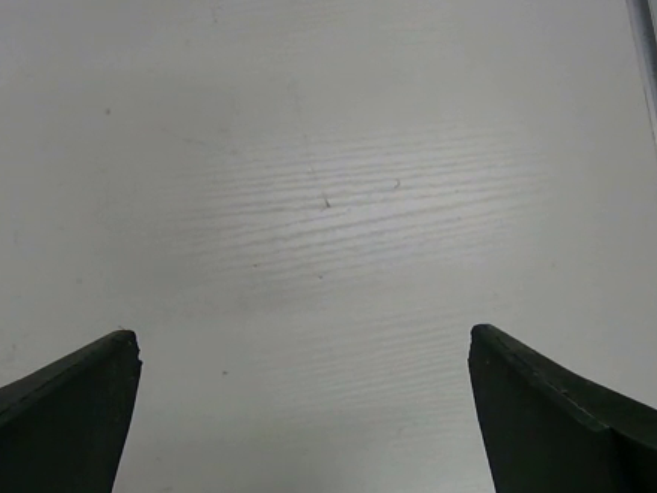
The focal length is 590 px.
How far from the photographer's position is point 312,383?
0.293m

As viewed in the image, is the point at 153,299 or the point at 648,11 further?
the point at 648,11

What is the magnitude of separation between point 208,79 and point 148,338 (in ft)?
0.449

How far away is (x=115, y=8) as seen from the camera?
0.314m

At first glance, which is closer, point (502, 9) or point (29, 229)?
point (29, 229)

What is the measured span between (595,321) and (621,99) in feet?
0.392

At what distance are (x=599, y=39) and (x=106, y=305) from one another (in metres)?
0.294

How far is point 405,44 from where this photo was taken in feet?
1.037

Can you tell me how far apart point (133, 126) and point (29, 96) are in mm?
57

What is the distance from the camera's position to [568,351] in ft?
0.981

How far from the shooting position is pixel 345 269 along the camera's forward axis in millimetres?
301

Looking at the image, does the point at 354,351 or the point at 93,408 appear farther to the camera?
the point at 354,351

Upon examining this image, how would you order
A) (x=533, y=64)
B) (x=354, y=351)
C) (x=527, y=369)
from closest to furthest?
(x=527, y=369) → (x=354, y=351) → (x=533, y=64)

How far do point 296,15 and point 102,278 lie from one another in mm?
171

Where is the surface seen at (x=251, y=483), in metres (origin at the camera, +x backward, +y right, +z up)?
(-0.287, -0.038, -0.117)

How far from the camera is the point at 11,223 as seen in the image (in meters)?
0.298

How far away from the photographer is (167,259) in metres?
0.299

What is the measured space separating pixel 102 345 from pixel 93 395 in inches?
0.49

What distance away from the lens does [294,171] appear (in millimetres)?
306

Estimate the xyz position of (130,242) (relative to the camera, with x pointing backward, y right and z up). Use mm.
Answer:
(-299, -101, 2)

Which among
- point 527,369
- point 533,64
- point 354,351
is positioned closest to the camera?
point 527,369

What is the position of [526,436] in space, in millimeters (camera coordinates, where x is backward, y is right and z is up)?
(-106, 36, -34)

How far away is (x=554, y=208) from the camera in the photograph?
308 mm
